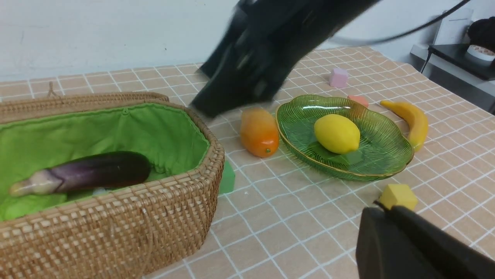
Operator: Okay, and how long is the eggplant at 119,169? (in cm) Tell me briefly.
Robot: A ruler laid along the eggplant at 119,169 would read about 14.6 cm.
Operator: Could a parallel gripper set to 6 cm close around the lemon at 337,134? (yes/no)
Robot: No.
Operator: I'm curious how wide the eggplant at 119,169 is. (in cm) Tell me briefly.
Robot: Edge to edge, the eggplant at 119,169 spans 3.6 cm.
Operator: What's the range from the camera to the plate at 382,157? (in cm) Tell me briefly.
Robot: The estimated depth of the plate at 382,157 from the camera is 64.4 cm.
